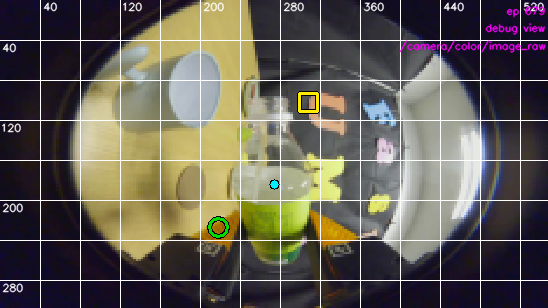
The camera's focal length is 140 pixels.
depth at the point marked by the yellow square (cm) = 78.8
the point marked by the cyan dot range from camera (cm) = 8.6
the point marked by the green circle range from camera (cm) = 9.7
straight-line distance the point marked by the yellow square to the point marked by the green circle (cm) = 86.6
